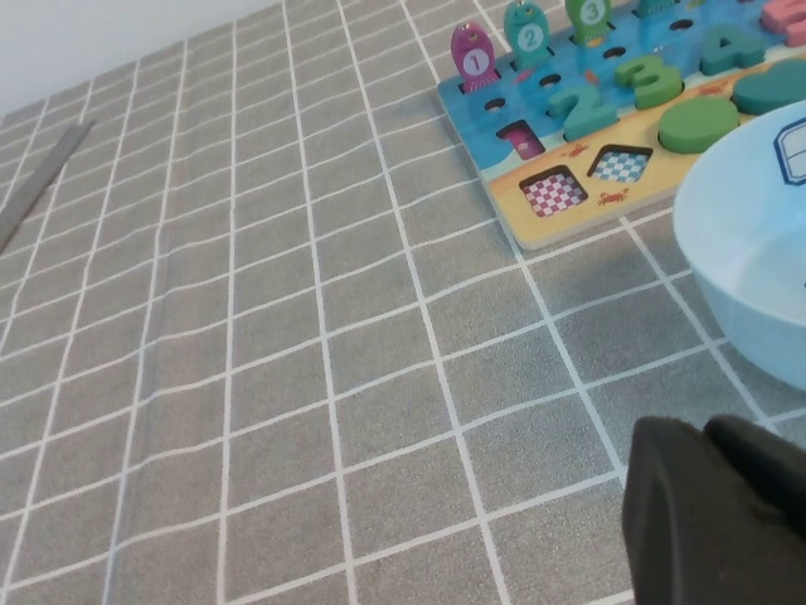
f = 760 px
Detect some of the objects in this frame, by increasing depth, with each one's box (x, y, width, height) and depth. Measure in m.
- light blue bowl: [674, 102, 132, 287], 0.287 m
- green number puzzle piece: [733, 58, 73, 57], 0.343 m
- green round puzzle piece: [659, 96, 80, 58], 0.345 m
- wooden number puzzle board: [438, 0, 368, 250], 0.362 m
- green number puzzle piece: [615, 55, 68, 55], 0.377 m
- green number puzzle piece: [700, 24, 66, 52], 0.379 m
- green number puzzle piece: [548, 84, 70, 57], 0.380 m
- teal number peg: [504, 0, 46, 71], 0.434 m

